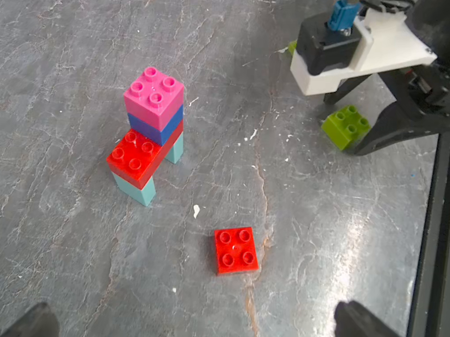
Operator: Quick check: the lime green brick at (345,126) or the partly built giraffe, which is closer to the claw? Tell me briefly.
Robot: Looks like the partly built giraffe.
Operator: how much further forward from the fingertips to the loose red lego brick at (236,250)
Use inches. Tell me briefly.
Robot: 4.5 inches along the approach axis.
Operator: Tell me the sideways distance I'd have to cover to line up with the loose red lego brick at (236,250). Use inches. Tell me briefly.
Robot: Best guess: 1.3 inches to the right.
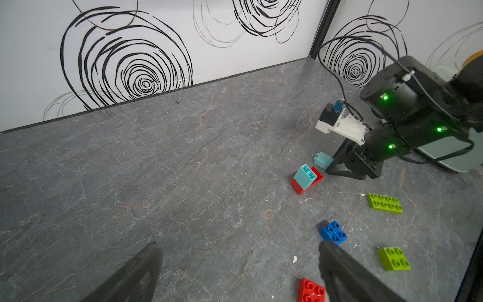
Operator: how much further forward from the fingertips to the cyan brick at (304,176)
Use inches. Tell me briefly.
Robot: 8.2 inches along the approach axis.
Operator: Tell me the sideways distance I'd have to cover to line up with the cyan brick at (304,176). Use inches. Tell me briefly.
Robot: Best guess: 4.9 inches to the right.
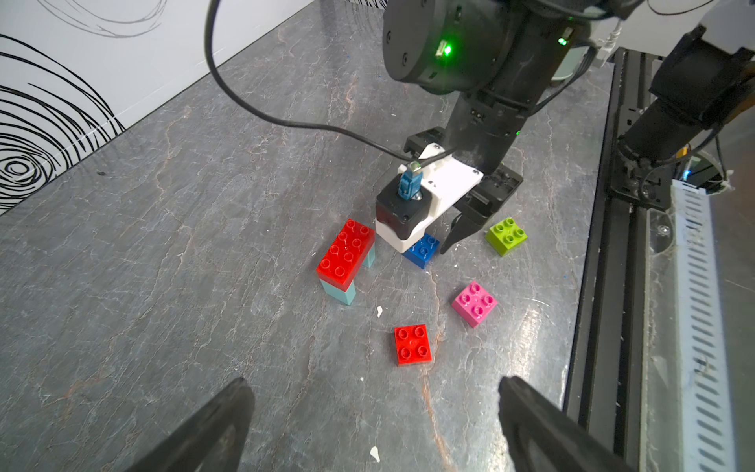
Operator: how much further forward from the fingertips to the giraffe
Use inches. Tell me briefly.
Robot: 6.5 inches along the approach axis.
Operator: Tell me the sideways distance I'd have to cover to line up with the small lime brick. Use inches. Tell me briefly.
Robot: Best guess: 6.0 inches to the right.
